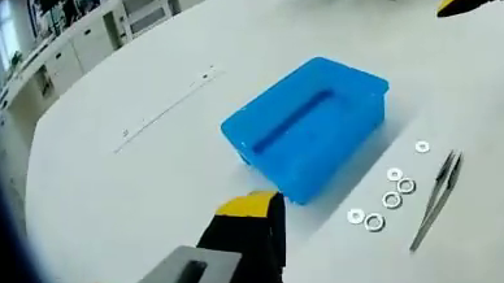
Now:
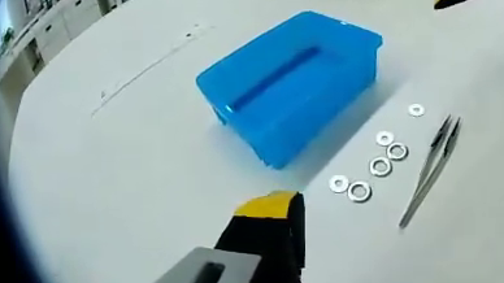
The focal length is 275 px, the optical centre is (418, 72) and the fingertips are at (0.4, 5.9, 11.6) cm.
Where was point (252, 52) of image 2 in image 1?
[270, 99]
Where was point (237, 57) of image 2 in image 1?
[256, 104]
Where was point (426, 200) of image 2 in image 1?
[433, 227]
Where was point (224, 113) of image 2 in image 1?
[248, 156]
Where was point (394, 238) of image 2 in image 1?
[407, 260]
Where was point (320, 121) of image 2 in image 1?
[336, 161]
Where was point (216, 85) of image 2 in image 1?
[239, 130]
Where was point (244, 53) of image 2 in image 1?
[263, 101]
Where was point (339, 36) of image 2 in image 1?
[348, 82]
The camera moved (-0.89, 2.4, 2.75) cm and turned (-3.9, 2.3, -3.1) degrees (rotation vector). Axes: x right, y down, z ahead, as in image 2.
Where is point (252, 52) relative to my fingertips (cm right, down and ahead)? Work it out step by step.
Same point in image 1: (270, 99)
Lens distortion: too large to triangulate
Depth by eye ≈ 25.7 cm
Right of the camera ≈ -17.8 cm
Down from the camera ≈ -2.1 cm
From the fingertips = (right, down, depth) - fingertips = (-17.8, -2.1, 25.7) - (0.4, 5.9, 11.6) = (-18.2, -8.0, 14.1) cm
Would closing now pinch that exact spot? no
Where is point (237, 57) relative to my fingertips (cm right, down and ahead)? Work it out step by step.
Same point in image 1: (256, 104)
Lens distortion: too large to triangulate
Depth by eye ≈ 24.0 cm
Right of the camera ≈ -18.8 cm
Down from the camera ≈ -1.5 cm
From the fingertips = (right, down, depth) - fingertips = (-18.8, -1.5, 24.0) - (0.4, 5.9, 11.6) = (-19.2, -7.4, 12.4) cm
Would closing now pinch that exact spot? no
